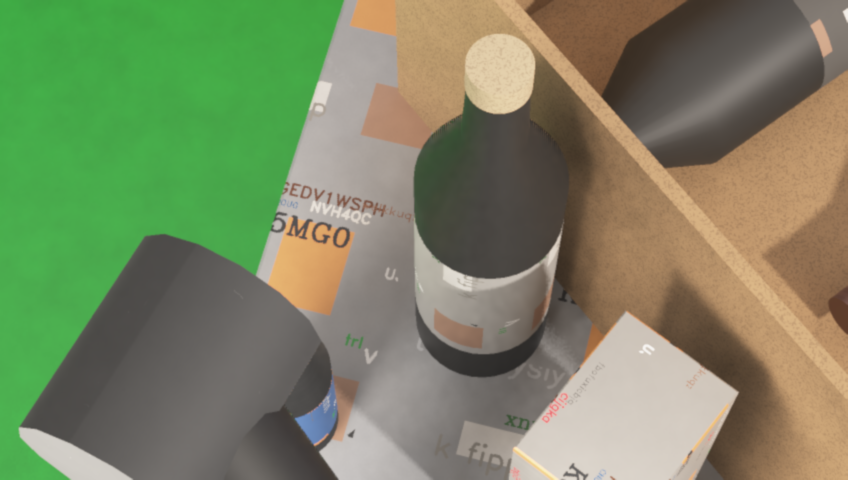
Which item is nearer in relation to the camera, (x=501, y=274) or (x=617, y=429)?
(x=617, y=429)

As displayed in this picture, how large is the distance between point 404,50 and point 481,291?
19.7 centimetres

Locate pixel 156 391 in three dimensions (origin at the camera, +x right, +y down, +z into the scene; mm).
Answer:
(-88, 50, 587)

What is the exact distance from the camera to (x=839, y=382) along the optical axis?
0.796 m

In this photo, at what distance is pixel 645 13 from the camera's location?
112.1 centimetres

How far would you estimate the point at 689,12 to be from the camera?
1.031 m

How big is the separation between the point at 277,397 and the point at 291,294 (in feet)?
1.424

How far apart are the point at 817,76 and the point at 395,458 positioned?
0.329 meters

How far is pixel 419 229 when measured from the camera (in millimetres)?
894

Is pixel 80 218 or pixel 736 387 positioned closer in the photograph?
pixel 736 387

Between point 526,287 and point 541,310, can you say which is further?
point 541,310

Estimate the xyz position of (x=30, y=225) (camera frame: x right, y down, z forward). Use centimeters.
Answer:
(-44.6, -1.6, 203.1)

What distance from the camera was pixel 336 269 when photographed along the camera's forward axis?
3.465 feet

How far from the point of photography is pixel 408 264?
105.7 centimetres

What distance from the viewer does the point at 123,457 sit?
0.579 metres

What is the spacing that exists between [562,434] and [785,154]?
329 millimetres

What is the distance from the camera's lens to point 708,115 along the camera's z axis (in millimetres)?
1009
